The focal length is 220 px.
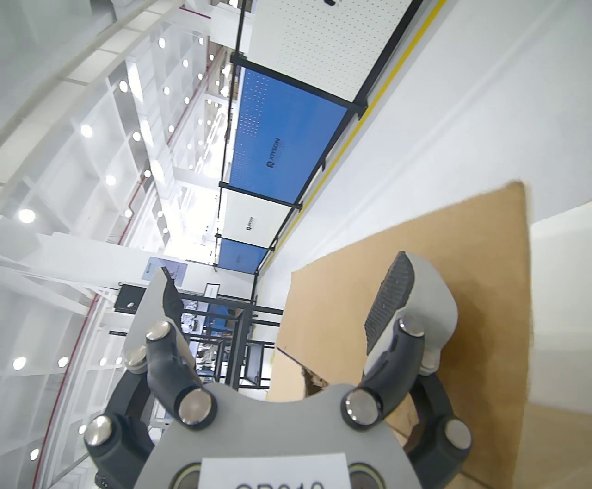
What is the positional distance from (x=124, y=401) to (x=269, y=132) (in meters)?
2.493

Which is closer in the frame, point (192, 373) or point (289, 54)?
point (192, 373)

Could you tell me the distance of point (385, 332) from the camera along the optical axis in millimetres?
78

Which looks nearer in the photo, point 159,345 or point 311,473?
point 311,473

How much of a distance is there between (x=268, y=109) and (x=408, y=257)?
7.743 ft

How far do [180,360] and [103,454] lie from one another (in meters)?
0.029

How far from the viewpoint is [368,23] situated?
1.487 metres

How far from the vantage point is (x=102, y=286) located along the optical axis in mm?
3381

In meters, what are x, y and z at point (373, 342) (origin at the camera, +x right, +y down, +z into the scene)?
(0.033, 0.039, 0.084)

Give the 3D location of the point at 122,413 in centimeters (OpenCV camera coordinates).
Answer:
(-5.0, 5.3, 6.6)

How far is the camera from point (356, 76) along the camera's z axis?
1.783m

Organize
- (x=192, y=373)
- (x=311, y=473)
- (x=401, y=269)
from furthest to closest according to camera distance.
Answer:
(x=401, y=269) → (x=192, y=373) → (x=311, y=473)

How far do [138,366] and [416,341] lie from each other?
0.090m

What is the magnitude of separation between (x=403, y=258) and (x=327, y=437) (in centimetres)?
6.8

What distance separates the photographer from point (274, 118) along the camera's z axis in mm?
2151

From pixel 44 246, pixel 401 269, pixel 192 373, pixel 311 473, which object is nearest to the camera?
pixel 311 473

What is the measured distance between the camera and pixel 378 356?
7.4 cm

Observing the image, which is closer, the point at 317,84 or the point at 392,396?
the point at 392,396

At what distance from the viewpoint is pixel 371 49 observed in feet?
5.312

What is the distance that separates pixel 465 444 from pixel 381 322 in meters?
0.041

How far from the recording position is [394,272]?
3.71 inches

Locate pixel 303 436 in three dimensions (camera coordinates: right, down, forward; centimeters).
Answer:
(0.4, 4.6, 5.1)

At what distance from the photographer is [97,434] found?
5.7 cm
